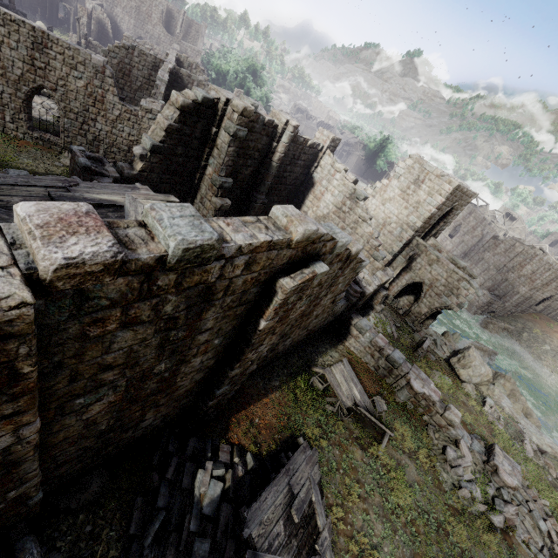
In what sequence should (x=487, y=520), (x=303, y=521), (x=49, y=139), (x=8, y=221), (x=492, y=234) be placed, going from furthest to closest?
(x=492, y=234) > (x=49, y=139) > (x=487, y=520) > (x=303, y=521) > (x=8, y=221)

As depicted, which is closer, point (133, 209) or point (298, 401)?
point (133, 209)

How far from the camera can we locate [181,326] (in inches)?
175

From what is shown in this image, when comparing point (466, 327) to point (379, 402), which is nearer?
point (379, 402)

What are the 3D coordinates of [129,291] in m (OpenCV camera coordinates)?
(-1.65, 0.14, 3.08)

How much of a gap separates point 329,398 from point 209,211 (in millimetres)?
10671

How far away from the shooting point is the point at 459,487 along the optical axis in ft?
37.1

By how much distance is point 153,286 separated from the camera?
10.8 feet

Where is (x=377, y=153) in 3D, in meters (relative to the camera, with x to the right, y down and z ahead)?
(27.95, -35.90, 79.50)

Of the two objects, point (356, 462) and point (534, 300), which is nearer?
point (356, 462)

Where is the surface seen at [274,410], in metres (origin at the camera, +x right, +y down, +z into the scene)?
(-0.18, 5.00, 10.64)

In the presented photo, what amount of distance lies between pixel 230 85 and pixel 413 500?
66.8m

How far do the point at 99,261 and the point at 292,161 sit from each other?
1803 centimetres

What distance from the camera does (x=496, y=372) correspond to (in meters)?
22.5

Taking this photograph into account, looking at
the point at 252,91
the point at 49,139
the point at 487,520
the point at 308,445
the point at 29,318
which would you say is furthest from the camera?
the point at 252,91

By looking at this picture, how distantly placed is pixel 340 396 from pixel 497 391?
15308 mm

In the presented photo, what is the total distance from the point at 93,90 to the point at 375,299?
22451mm

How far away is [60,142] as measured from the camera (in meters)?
18.7

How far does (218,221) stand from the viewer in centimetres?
405

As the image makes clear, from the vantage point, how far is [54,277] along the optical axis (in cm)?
229

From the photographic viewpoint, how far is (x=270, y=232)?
14.9 ft

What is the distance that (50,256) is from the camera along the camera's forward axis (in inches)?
85.6

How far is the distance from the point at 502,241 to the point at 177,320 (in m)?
51.3
